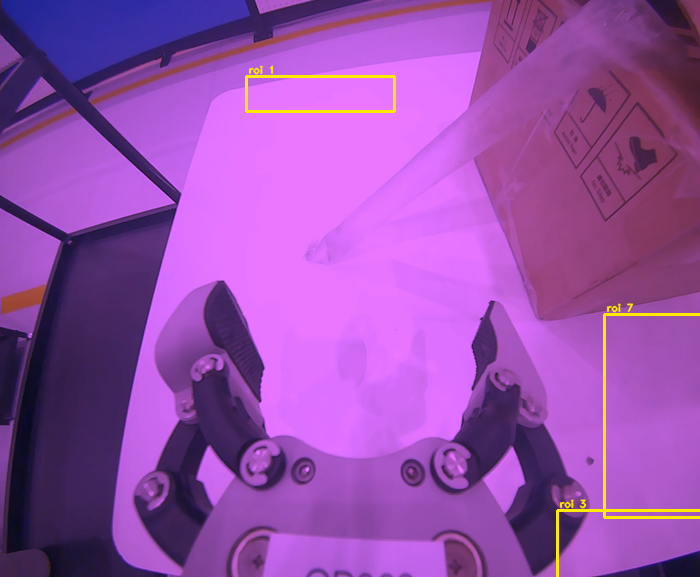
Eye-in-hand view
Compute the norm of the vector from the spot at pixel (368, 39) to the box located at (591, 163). 2007 millimeters
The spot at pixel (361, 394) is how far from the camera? 217 millimeters
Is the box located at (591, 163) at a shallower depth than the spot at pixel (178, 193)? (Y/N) Y
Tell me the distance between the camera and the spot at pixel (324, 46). 1560 millimeters
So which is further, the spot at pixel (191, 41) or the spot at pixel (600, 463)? the spot at pixel (191, 41)
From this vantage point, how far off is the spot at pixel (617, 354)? 200 millimeters
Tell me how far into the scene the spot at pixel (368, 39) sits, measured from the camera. 1517 millimeters
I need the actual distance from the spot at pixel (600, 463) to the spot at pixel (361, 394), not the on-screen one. 186 millimeters
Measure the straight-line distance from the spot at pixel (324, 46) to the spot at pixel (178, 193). 1652 millimeters
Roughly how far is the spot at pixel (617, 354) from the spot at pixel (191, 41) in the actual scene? 2705 millimeters
